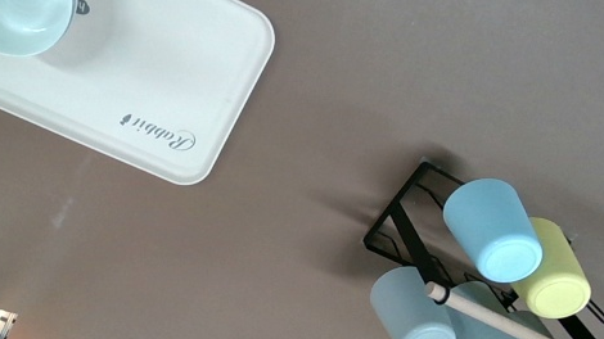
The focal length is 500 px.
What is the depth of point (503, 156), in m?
0.580
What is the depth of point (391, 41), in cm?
52.3
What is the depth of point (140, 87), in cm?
54.7
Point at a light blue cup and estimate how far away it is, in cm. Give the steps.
Pixel: (483, 215)
Edges: (468, 182), (517, 280)
Span in pixels = √((517 − 468)² + (280 − 182)²) = 110 px
Physical span ≈ 10.2 cm
Depth = focal length × physical span / span in pixels = 500 × 10.2 / 110 = 46.4 cm
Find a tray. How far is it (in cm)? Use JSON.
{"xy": [147, 81], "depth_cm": 54.4}
